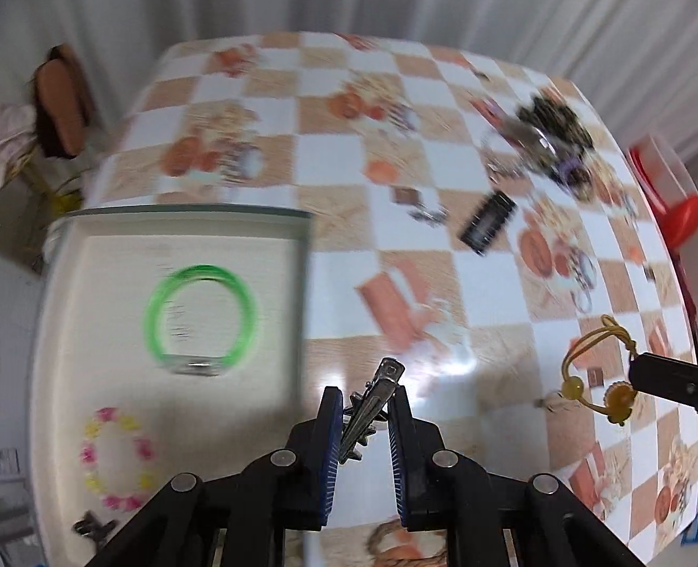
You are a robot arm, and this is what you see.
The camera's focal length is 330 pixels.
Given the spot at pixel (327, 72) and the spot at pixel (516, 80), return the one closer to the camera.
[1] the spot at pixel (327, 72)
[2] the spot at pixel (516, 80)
[1] the spot at pixel (327, 72)
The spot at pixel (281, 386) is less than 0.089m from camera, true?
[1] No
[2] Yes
[1] No
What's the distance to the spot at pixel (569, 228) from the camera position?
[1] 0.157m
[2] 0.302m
[2] 0.302m
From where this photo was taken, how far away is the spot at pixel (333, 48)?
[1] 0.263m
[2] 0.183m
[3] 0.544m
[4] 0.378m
[4] 0.378m
